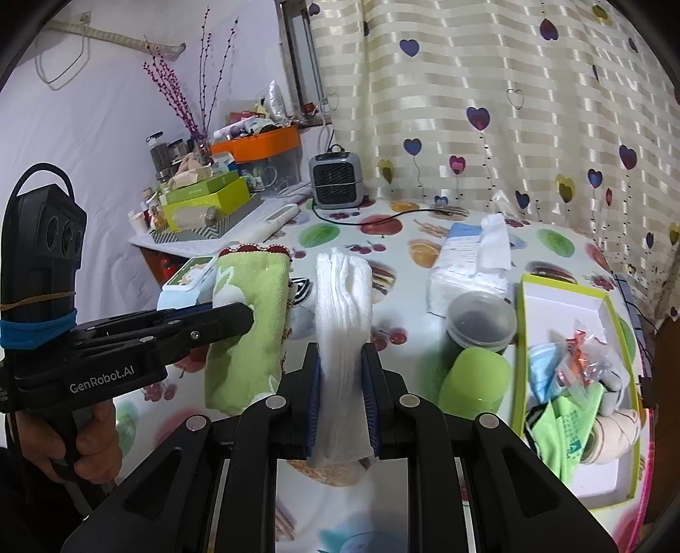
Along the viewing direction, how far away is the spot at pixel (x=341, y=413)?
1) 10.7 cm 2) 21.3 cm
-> 1)
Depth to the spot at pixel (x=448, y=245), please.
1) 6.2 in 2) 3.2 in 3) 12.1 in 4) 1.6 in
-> 3)
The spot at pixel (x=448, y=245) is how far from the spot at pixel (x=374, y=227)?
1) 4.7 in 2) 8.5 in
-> 2)
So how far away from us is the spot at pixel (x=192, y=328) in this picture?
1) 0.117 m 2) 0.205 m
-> 1)
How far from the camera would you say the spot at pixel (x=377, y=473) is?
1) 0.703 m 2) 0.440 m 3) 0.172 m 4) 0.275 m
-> 3)
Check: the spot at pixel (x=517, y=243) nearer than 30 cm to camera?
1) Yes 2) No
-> 2)
